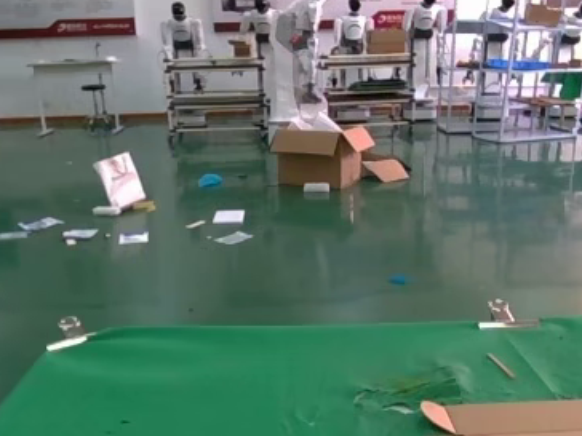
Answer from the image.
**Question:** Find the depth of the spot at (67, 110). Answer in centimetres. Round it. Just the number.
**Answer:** 624

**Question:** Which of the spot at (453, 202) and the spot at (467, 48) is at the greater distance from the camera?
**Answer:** spot at (467, 48)

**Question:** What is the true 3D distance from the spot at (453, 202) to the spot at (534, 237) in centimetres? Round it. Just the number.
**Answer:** 69

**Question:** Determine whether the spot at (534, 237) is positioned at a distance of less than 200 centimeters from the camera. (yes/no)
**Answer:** no

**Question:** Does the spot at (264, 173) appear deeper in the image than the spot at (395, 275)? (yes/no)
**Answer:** yes

